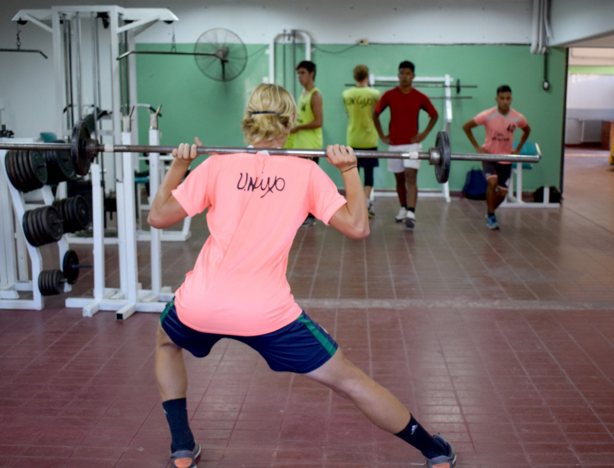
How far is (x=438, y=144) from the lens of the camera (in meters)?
2.73

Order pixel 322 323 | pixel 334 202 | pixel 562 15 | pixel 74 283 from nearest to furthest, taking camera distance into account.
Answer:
pixel 334 202
pixel 322 323
pixel 74 283
pixel 562 15

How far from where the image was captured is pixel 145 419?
2.99m

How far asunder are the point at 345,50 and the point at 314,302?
5.62m

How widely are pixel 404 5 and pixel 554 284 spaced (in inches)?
215

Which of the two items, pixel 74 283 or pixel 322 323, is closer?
pixel 322 323

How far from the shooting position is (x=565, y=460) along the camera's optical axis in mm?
2635

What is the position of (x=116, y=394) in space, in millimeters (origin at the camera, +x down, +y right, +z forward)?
(759, -899, 3234)

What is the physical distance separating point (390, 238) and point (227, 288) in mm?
4963

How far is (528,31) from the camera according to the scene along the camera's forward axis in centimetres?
934

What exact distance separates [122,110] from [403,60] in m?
4.86

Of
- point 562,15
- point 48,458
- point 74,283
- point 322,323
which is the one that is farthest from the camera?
point 562,15

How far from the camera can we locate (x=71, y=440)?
2789mm

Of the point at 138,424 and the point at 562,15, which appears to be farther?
the point at 562,15

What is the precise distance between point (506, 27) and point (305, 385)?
295 inches

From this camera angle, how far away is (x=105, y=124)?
901 centimetres

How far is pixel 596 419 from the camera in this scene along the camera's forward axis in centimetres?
297

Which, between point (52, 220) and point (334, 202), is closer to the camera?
point (334, 202)

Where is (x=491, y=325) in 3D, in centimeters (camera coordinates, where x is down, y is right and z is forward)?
(57, 115, 426)

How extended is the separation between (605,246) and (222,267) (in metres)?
5.40

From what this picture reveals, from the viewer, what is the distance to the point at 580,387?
10.9 feet

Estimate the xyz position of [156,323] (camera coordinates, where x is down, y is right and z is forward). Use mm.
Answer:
(563, -952, 4324)

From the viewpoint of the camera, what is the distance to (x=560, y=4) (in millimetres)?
8797
